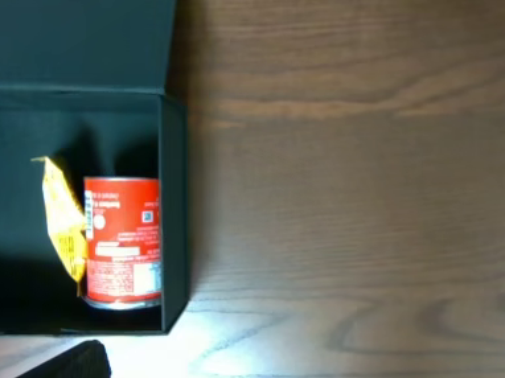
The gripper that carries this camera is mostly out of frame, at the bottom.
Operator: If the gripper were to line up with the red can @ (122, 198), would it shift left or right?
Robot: For the red can @ (122, 198), it's left.
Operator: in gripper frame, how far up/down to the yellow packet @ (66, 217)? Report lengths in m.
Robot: You'd move 0.074m down.
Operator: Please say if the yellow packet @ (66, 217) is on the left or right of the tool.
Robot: Left, I think.
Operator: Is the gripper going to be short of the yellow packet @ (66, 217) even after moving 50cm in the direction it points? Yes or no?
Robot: No.
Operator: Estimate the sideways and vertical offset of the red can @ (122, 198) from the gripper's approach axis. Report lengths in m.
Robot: It's 0.143m left and 0.051m down in the gripper's frame.
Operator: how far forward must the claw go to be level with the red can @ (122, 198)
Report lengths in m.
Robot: 0.225m.
